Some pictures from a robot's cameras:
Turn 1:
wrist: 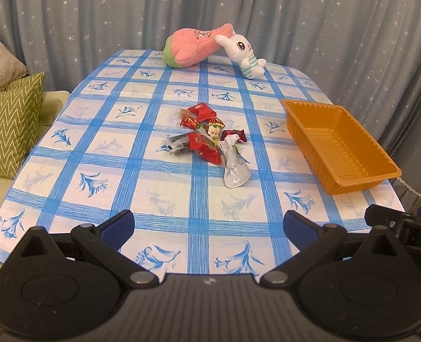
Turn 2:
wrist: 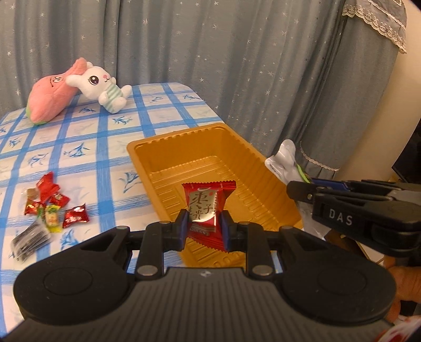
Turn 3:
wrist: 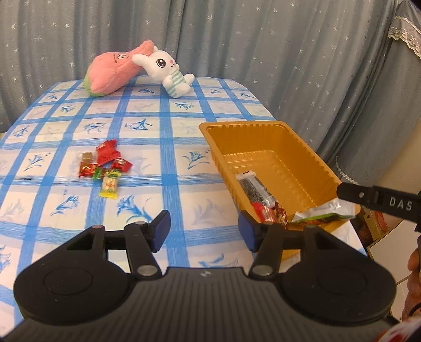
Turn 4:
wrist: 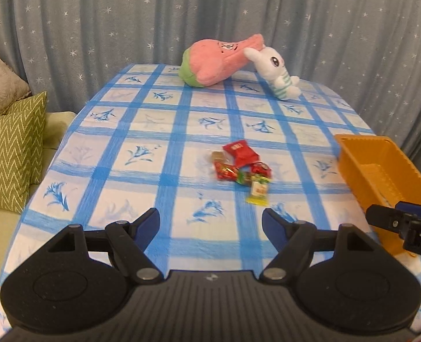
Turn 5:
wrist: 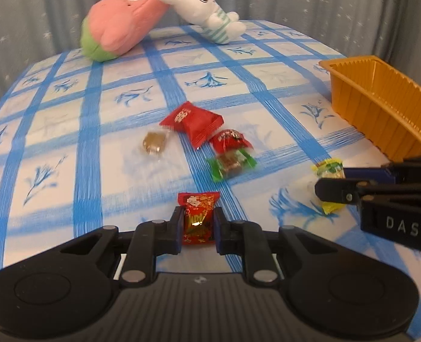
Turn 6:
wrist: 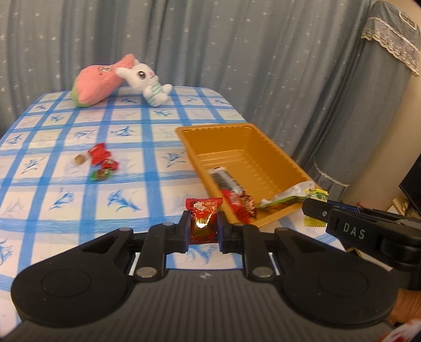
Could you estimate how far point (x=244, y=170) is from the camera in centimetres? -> About 45.2 centimeters
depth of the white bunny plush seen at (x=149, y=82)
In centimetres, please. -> About 54.1 centimeters
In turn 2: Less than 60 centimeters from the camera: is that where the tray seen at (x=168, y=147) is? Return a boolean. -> True
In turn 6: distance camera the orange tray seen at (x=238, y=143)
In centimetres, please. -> About 49.7 centimeters
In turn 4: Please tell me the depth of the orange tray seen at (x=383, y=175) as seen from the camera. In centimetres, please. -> About 38.2 centimeters
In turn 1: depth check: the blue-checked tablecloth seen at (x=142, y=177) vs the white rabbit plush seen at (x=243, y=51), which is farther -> The white rabbit plush
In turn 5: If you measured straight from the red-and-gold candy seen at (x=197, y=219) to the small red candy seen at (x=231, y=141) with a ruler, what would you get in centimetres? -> About 9.5 centimeters
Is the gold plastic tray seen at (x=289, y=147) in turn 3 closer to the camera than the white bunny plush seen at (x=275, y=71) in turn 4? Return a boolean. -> True
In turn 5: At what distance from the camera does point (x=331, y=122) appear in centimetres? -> About 26.0 centimeters
